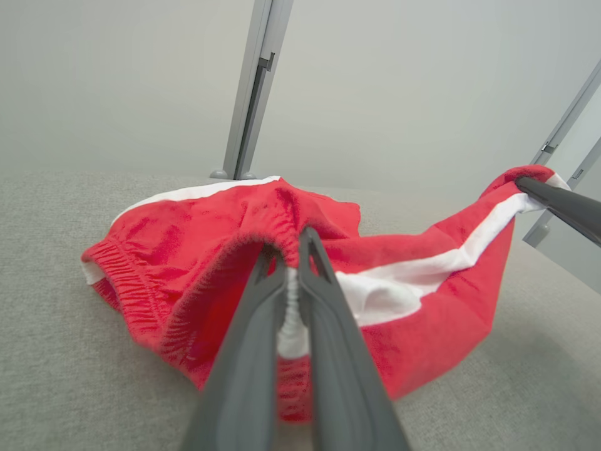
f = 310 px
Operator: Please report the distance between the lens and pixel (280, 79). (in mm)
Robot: 606
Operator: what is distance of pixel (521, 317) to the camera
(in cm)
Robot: 31.3
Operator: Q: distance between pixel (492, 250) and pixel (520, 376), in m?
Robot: 0.131
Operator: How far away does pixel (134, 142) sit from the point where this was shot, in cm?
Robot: 57.1
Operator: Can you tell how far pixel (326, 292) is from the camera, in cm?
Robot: 7.6
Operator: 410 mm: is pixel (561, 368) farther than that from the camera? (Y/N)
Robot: N
